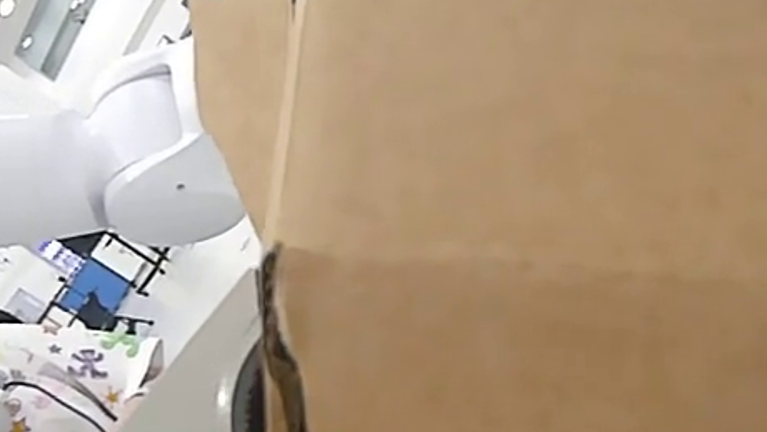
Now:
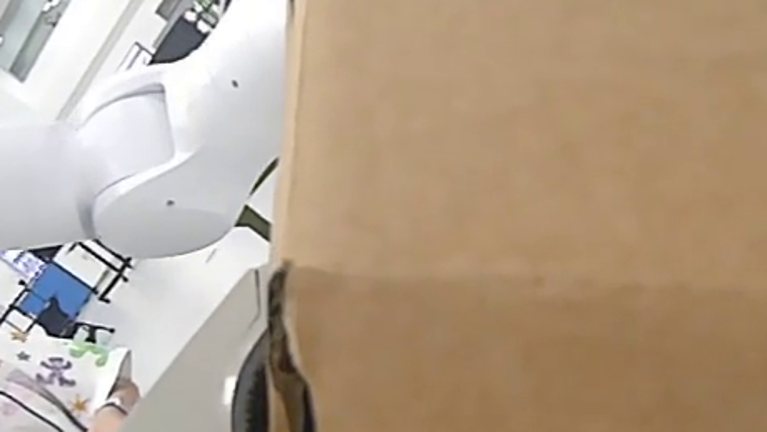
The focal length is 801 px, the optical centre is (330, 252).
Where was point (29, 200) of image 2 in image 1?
[37, 191]
